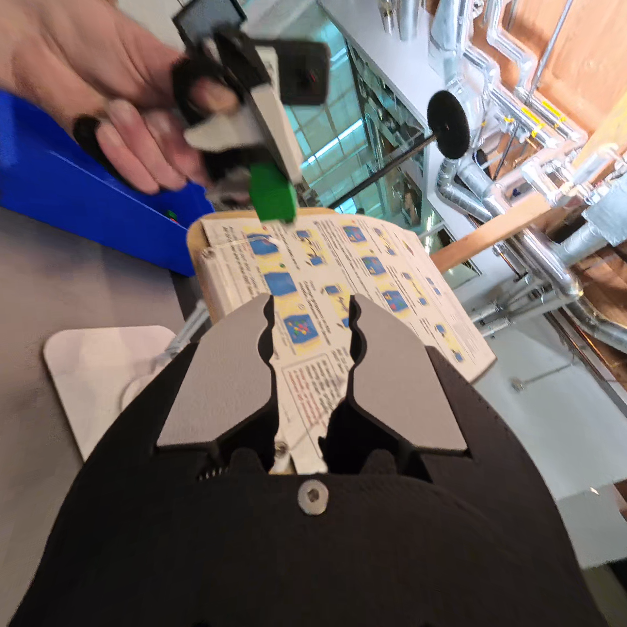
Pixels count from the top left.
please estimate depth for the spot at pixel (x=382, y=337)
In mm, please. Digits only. 97
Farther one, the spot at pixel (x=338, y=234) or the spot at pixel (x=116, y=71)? spot at pixel (x=338, y=234)
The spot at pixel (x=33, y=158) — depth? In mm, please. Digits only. 253
